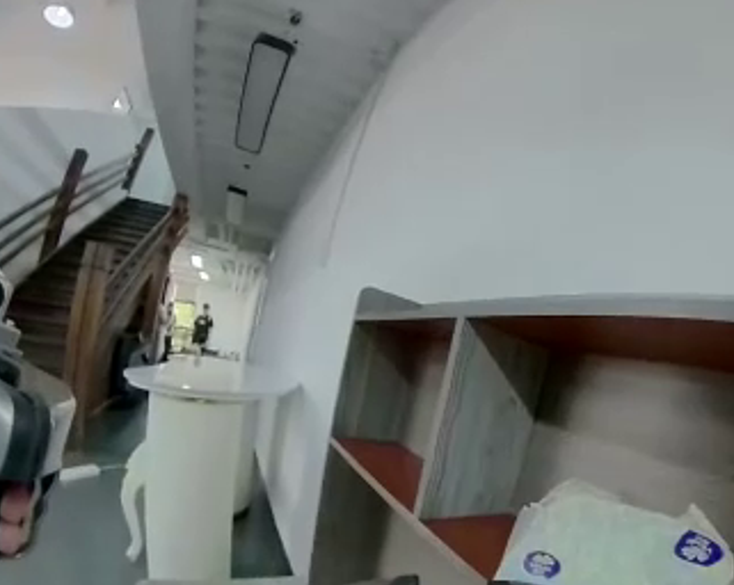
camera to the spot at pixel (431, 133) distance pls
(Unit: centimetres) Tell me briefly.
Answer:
Roughly 97.9 cm from the viewpoint.
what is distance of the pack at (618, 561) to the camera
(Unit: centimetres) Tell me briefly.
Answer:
Its depth is about 11.5 cm.
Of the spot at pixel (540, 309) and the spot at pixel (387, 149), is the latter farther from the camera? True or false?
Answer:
True.
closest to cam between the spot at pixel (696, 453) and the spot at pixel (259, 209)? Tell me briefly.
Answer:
The spot at pixel (696, 453) is closest.
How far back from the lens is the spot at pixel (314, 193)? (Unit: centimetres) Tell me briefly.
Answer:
Somewhere near 284.8 cm.
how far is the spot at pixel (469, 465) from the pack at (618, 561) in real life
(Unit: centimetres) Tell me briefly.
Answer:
19.6 cm or so.
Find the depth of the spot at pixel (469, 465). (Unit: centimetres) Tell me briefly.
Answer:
Maybe 30.6 cm.
